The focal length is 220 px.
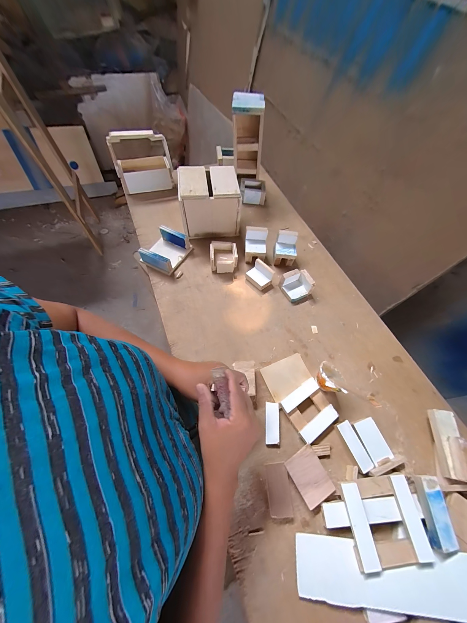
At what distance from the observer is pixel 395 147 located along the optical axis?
2.123ft

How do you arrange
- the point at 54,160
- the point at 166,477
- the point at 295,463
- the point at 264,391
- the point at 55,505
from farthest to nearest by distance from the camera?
1. the point at 54,160
2. the point at 264,391
3. the point at 295,463
4. the point at 166,477
5. the point at 55,505

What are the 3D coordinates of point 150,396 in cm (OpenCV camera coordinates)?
(-10.0, 10.5, 26.1)

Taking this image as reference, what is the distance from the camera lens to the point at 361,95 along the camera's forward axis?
0.683m

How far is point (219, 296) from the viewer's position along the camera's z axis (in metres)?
0.574

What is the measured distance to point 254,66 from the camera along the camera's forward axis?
3.387 feet

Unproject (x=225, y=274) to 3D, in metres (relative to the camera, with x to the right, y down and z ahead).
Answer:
(-0.018, -0.102, 0.609)

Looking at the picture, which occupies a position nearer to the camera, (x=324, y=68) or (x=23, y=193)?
(x=324, y=68)

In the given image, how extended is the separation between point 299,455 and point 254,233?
527mm

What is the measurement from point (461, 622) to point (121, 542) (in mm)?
488

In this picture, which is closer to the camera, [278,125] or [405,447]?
[405,447]

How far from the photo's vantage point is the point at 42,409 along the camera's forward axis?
172 mm

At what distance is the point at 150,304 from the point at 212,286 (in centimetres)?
95.2

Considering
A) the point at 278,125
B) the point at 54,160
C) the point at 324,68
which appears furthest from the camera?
the point at 54,160

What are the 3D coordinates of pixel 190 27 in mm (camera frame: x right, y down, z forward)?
(-276, -1870, 1535)

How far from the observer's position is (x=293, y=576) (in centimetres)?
31.3

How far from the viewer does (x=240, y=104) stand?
0.581 meters

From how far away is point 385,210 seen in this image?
695 millimetres

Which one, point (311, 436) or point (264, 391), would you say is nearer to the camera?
point (311, 436)

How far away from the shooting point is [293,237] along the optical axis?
0.592m

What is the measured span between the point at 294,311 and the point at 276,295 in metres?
0.065

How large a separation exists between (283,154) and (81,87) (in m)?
1.590

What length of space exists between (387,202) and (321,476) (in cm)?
78.7
